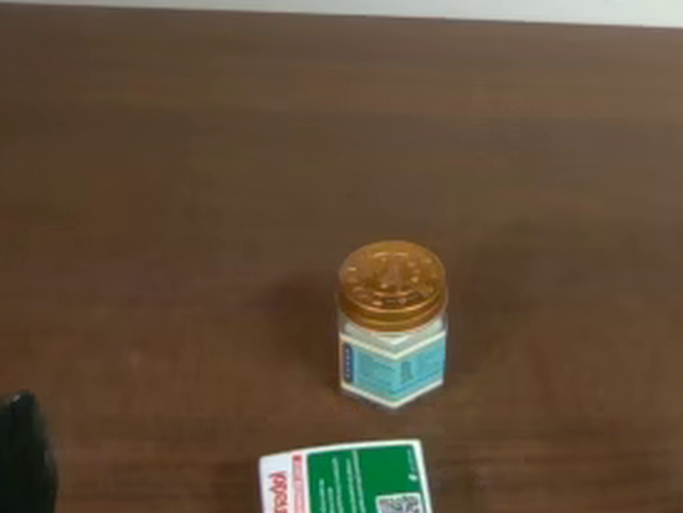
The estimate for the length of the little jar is 6.0 cm.
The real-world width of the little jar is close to 3.8 cm.
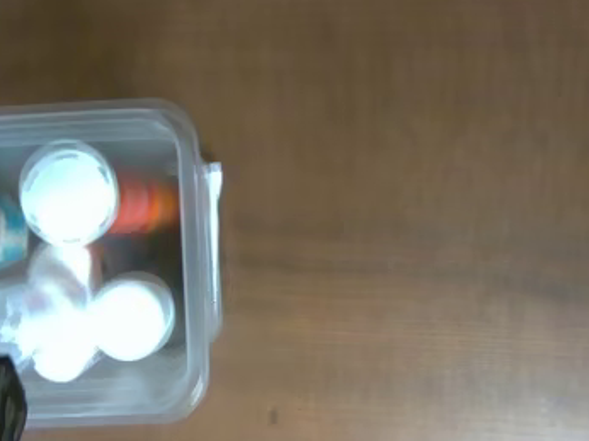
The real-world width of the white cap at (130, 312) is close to 3.3 cm.
